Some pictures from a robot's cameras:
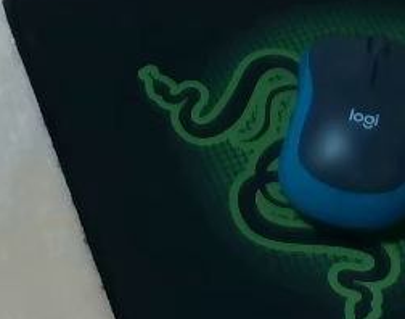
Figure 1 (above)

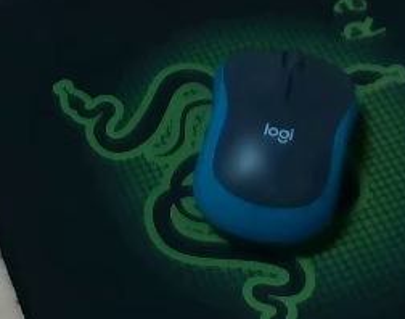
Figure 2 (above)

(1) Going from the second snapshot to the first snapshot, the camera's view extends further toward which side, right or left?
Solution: left
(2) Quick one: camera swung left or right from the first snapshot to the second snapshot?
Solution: right
